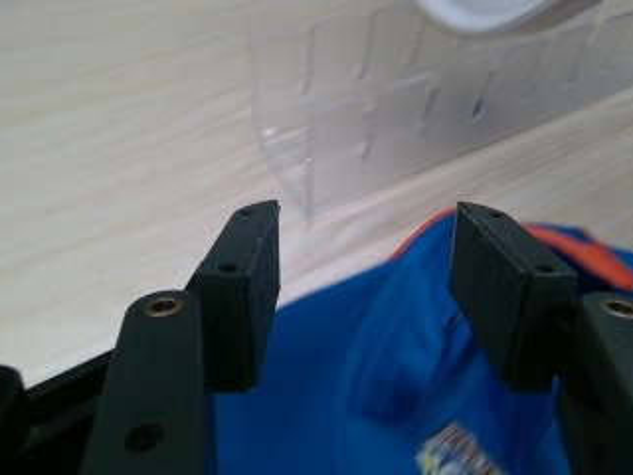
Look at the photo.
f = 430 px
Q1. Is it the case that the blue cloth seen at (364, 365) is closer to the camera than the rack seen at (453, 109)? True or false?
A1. true

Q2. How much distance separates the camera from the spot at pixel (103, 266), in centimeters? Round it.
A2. I'd say 21 cm.

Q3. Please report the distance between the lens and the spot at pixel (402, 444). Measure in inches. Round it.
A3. 6 in, roughly.

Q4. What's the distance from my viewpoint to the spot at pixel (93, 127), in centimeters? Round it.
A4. It's 27 cm away.

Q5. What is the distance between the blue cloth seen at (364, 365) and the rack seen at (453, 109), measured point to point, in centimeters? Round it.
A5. Close to 14 cm.

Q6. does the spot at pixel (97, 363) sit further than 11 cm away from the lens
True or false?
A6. false

